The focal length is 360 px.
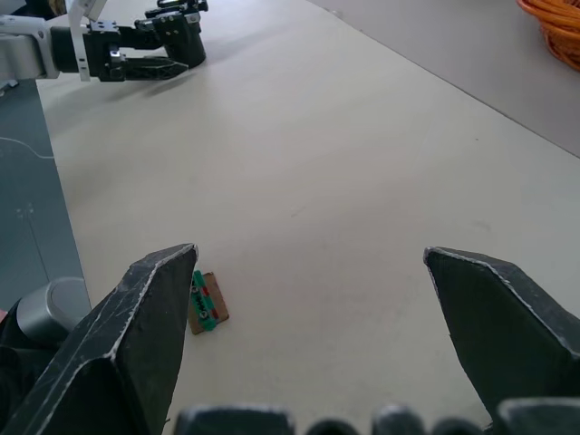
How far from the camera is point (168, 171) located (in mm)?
332

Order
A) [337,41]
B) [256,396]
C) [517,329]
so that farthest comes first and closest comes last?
[337,41], [256,396], [517,329]

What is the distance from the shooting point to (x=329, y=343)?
21.6 centimetres

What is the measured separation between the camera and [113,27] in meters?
0.38

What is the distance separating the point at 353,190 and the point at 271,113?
0.444 ft

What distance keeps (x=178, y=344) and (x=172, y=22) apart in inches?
16.08

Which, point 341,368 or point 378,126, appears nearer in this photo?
point 341,368

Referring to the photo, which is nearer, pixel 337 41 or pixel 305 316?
pixel 305 316

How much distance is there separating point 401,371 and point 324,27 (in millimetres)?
429

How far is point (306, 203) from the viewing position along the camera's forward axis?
287 millimetres

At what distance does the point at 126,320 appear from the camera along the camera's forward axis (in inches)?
2.42

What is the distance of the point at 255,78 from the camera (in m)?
0.41

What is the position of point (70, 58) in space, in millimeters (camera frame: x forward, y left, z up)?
(373, 235, 165)

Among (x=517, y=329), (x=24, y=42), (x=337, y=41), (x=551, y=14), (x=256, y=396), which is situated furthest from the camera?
(x=337, y=41)

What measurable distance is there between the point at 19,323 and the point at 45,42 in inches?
12.32

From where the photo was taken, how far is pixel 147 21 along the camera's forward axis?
39.4 centimetres

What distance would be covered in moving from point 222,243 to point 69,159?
0.21m

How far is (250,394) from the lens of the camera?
0.664 feet

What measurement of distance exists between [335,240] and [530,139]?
0.634 feet

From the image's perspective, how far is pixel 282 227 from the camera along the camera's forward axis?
10.83 inches

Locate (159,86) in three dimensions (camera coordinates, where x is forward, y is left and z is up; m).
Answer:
(0.428, 0.159, 0.154)

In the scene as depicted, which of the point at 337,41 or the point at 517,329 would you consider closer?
the point at 517,329

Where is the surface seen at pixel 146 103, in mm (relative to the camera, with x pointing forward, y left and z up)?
(407, 167, 126)
